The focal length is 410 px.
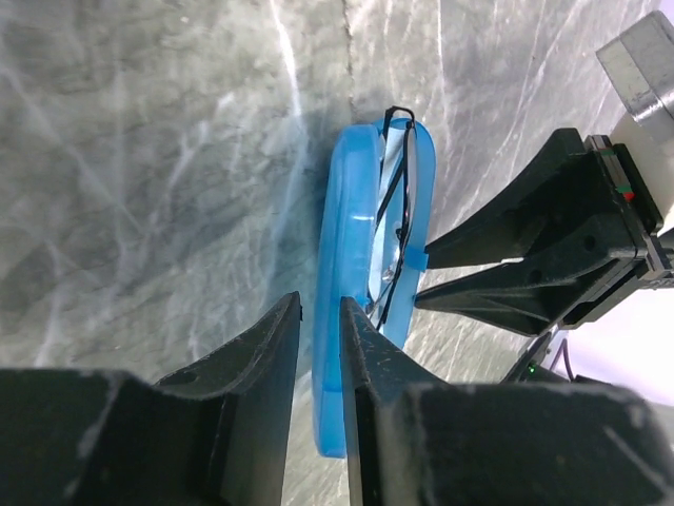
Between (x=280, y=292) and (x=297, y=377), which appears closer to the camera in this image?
(x=280, y=292)

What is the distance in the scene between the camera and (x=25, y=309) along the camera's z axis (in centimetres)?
12.9

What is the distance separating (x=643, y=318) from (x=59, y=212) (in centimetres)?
94.7

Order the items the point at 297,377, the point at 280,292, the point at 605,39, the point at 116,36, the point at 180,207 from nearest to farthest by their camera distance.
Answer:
1. the point at 116,36
2. the point at 180,207
3. the point at 280,292
4. the point at 297,377
5. the point at 605,39

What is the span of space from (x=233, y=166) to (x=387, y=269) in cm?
10.4

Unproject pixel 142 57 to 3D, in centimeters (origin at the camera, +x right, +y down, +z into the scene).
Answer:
(-6.1, -6.2, 12.8)

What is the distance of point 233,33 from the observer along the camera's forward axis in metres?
0.146

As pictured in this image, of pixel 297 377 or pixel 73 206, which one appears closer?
pixel 73 206

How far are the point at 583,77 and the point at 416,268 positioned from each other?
0.340m

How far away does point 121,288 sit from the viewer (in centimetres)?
14.9

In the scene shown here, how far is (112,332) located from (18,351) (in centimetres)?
2.8

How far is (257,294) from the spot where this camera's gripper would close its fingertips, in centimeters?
5.8

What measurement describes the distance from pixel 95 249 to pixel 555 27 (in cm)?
37.7

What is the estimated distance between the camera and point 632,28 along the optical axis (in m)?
0.157

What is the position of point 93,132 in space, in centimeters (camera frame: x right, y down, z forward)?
(-7.5, -3.8, 12.6)

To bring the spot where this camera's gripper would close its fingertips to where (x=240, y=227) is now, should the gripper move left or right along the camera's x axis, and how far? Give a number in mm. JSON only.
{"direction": "left", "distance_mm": 35}

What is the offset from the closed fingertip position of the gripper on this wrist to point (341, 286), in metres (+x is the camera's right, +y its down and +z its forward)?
(0.008, -0.005, 0.020)

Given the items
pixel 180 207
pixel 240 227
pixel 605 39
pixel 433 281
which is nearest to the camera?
pixel 180 207

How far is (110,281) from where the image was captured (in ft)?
0.477

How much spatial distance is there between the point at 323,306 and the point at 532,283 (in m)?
0.109

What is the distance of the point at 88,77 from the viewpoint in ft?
0.394

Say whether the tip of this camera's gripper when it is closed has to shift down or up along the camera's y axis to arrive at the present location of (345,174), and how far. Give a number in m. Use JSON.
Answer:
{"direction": "up", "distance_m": 0.050}

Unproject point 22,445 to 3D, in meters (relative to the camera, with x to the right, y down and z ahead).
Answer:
(-0.024, 0.014, 0.031)

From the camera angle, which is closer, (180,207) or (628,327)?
(180,207)

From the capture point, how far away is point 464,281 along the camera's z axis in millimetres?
236

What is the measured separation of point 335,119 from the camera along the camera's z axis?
195 millimetres

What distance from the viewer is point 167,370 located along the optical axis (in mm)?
176
